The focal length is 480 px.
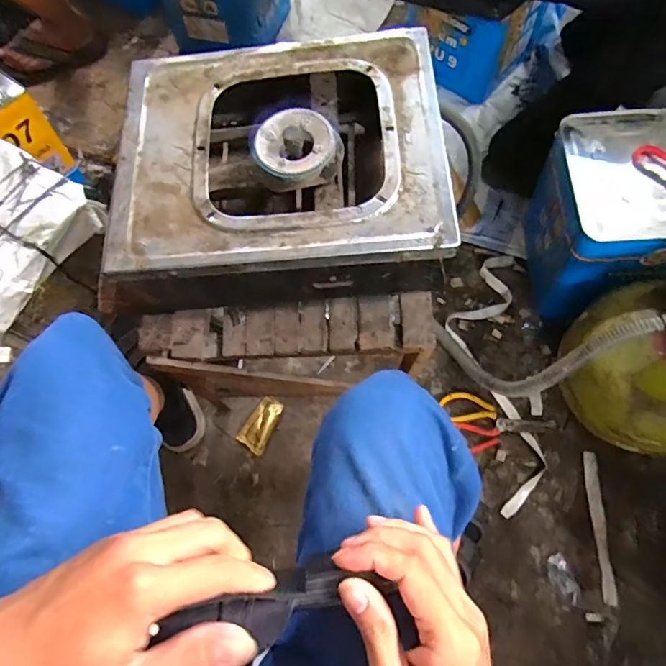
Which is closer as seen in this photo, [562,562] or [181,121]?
[181,121]

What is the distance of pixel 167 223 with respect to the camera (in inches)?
18.58

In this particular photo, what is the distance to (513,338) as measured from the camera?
35.79 inches

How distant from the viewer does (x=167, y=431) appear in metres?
0.887

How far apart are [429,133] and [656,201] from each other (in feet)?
1.442

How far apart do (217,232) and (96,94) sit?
97.5 cm

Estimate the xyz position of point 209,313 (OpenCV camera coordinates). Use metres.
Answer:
(-0.145, -0.023, 0.571)

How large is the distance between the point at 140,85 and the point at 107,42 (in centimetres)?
92.6

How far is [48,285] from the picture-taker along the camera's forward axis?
755 mm

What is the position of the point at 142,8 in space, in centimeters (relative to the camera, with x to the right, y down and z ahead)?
(-49.8, -85.1, 126.9)

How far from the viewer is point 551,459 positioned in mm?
818

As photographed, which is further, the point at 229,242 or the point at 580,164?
the point at 580,164

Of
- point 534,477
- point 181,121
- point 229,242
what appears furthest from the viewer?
point 534,477

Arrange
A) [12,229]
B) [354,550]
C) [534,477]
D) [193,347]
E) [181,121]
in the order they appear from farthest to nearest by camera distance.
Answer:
[534,477], [12,229], [193,347], [181,121], [354,550]

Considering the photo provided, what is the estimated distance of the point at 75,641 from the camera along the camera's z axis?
0.222 metres

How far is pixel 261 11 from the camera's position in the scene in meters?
1.103

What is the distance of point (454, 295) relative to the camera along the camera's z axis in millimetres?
941

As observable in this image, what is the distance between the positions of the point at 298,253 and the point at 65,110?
1.034 meters

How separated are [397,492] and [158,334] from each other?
0.321 m

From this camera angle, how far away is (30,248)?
2.327ft

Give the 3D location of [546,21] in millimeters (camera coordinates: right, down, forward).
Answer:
(493, -720, 1120)

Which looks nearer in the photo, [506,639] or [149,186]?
[149,186]

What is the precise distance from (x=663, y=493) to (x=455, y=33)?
95.2 centimetres
